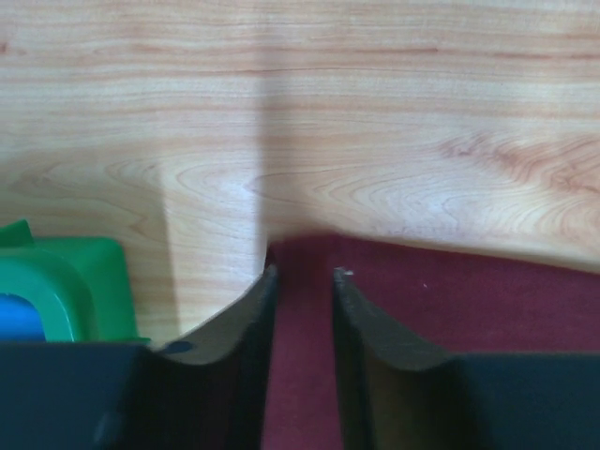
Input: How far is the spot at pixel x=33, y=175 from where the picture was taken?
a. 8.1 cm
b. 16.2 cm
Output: b.
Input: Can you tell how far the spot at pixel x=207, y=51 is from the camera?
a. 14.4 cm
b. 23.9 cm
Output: a.
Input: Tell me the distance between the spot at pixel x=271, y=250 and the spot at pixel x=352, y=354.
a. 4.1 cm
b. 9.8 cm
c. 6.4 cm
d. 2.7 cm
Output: b.
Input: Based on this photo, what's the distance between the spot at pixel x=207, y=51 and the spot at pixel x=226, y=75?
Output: 1.1 cm
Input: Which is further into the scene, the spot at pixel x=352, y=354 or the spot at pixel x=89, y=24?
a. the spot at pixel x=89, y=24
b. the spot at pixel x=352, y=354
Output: a.
